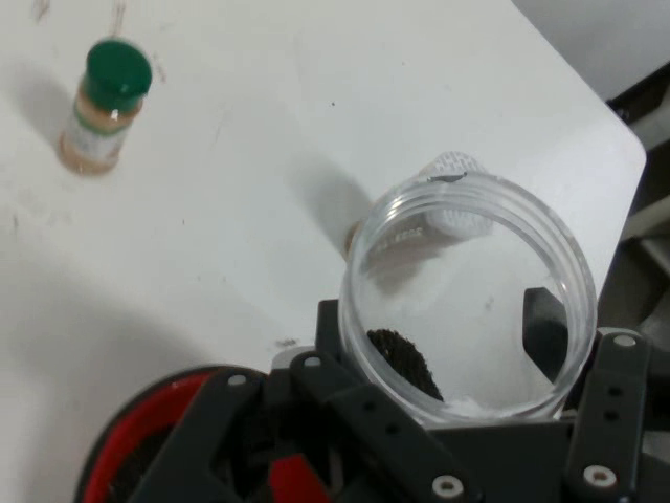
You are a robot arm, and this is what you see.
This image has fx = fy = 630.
1. distance the red bowl located at <126, 440> and point <461, 53>
Give it in millimetres. Format: JSON
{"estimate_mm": 550}
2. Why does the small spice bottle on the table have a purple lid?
The lid on the small spice bottle is green, not purple.
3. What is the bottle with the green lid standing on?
The white table.
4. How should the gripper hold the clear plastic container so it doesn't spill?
Gently by its sides, keeping it level.
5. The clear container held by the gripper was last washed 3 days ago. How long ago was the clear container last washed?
3 days ago.
